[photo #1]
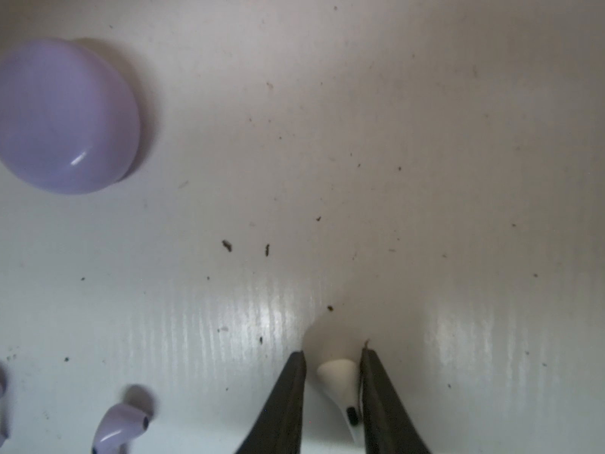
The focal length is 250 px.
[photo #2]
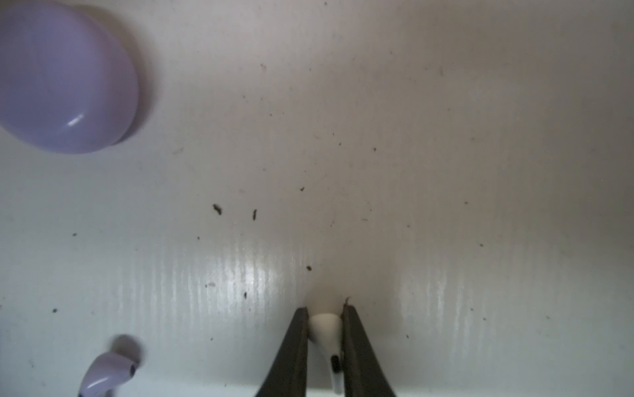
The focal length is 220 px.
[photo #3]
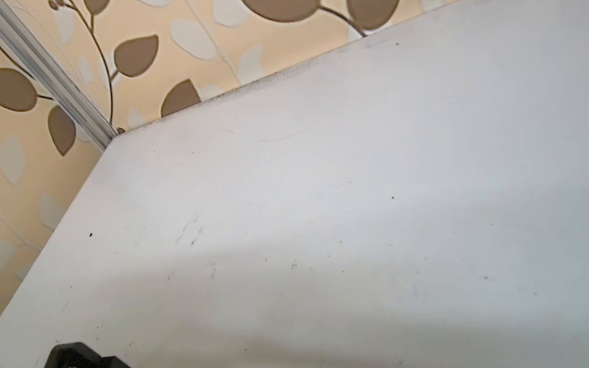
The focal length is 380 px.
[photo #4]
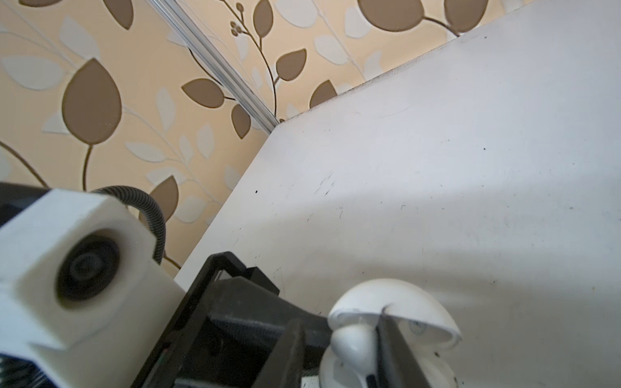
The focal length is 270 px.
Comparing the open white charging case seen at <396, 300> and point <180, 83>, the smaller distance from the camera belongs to the open white charging case seen at <396, 300>.
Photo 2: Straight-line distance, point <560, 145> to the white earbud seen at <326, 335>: 0.119m.
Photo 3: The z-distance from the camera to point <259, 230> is 0.354m.
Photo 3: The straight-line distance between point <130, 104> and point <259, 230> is 0.462m.
